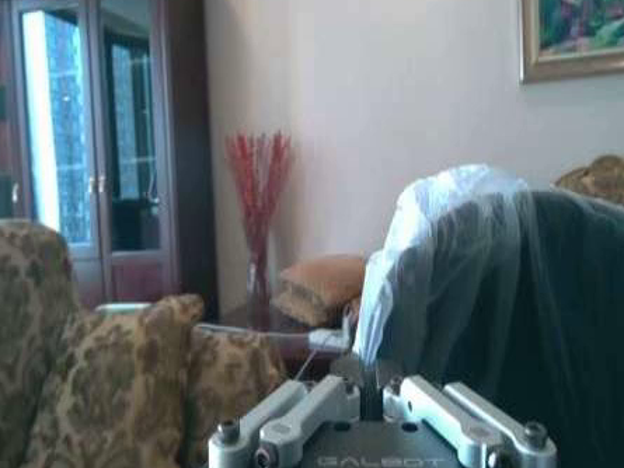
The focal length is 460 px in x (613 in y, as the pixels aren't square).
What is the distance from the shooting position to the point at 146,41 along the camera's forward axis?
2.529m

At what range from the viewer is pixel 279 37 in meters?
2.743

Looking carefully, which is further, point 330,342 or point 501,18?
point 501,18

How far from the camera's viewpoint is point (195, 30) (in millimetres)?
2751

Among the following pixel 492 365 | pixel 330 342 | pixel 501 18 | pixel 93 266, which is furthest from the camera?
pixel 93 266

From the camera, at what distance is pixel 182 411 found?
1.245 m

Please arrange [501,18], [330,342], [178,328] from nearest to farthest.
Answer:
[178,328]
[330,342]
[501,18]

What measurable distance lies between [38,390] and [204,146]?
164.6 cm

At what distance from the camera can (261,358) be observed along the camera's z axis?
1.327m

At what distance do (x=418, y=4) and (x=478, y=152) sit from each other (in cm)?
72.0

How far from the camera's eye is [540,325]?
0.768 ft

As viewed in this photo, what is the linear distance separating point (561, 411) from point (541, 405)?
0.034ft

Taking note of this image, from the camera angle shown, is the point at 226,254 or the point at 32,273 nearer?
the point at 32,273

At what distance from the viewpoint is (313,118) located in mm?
2701

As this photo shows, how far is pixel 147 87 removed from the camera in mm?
2565

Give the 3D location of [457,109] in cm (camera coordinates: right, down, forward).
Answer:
(81.0, -52.0, 246.3)

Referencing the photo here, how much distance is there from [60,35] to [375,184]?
1938 mm

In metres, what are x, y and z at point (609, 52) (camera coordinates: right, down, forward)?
(1.546, -0.709, 2.235)

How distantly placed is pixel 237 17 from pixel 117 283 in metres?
1.384

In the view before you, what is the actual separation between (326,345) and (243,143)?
109.8cm

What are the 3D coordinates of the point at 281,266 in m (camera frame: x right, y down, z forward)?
(-0.183, 0.144, 2.774)

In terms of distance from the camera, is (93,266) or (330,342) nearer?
(330,342)

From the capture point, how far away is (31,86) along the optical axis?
2.792 m
